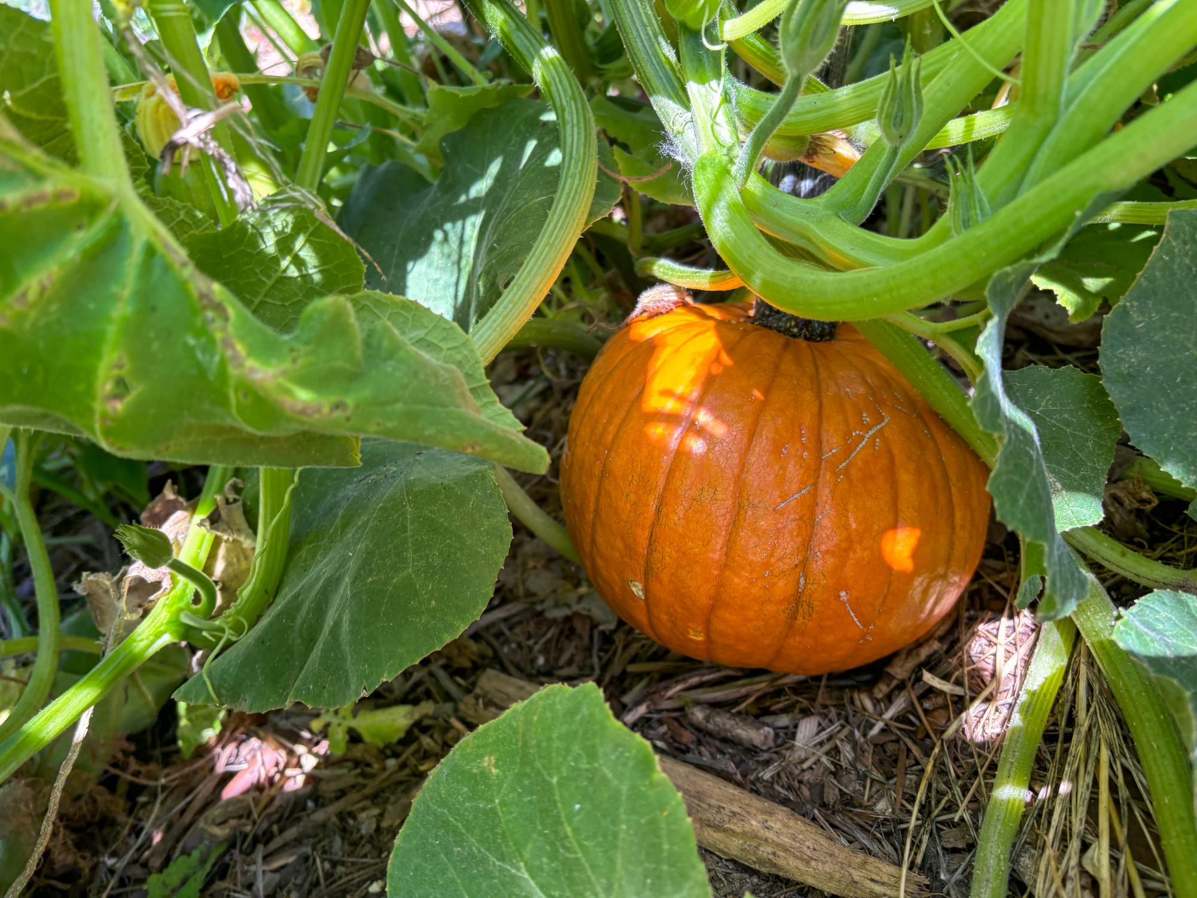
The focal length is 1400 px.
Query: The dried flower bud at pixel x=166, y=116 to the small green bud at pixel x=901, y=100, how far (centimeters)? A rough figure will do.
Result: Close to 41 cm.
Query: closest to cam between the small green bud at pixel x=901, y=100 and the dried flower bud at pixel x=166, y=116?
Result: Should be the small green bud.
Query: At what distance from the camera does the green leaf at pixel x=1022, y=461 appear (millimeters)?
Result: About 658 mm from the camera.
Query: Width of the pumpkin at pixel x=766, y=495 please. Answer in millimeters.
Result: The pumpkin at pixel x=766, y=495: about 230 mm.
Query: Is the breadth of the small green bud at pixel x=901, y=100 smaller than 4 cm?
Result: Yes.
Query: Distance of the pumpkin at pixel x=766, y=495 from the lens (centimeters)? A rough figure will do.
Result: Roughly 87 cm.
